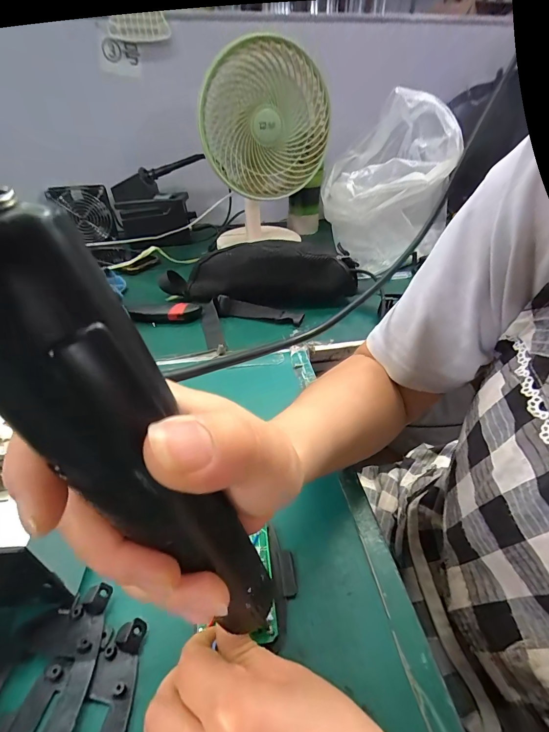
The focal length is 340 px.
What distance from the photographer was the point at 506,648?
0.768ft

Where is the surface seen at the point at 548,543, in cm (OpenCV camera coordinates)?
(15.9, 10.3, 19.6)

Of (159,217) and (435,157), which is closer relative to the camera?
(435,157)

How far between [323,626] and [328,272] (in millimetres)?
454

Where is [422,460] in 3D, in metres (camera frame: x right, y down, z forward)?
(0.202, 0.130, 0.465)

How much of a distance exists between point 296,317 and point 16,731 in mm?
467

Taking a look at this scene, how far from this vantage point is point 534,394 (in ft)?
0.685

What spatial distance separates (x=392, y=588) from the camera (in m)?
0.233

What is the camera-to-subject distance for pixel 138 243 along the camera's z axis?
781 millimetres

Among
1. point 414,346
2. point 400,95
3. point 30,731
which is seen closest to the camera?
point 30,731

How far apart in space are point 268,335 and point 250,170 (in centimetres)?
33.5

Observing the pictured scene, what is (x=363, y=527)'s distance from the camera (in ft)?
0.876

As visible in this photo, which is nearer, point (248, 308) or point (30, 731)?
point (30, 731)

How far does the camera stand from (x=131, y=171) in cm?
122.3

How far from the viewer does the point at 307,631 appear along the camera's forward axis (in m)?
0.213

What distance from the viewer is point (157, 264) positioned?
2.308 ft

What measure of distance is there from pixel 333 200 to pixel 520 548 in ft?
2.180

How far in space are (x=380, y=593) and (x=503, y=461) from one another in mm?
123

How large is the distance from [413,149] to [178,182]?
1.652ft

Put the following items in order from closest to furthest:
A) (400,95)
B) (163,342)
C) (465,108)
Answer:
1. (163,342)
2. (400,95)
3. (465,108)

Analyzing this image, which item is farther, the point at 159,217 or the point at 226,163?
the point at 159,217

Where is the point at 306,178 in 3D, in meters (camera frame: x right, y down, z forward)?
(0.059, -0.352, 0.635)

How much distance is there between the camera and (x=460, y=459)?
0.295 m
